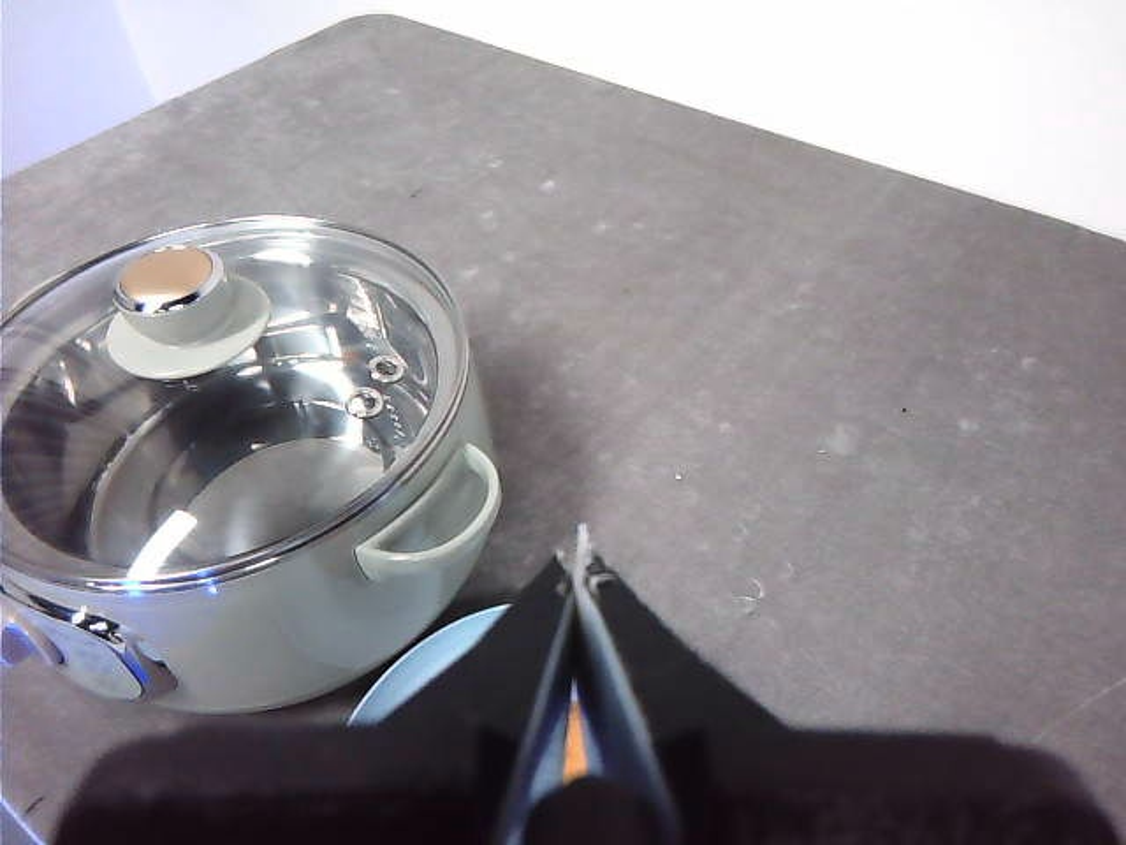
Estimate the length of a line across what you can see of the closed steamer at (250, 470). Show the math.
Physical size ≈ 25.2 cm
Opposite edges: (250, 217), (250, 710)
Apparent size = 710 - 217 = 493 px
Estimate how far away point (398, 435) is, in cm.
47.9
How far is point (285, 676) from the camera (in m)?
0.358
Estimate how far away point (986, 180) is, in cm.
70.0
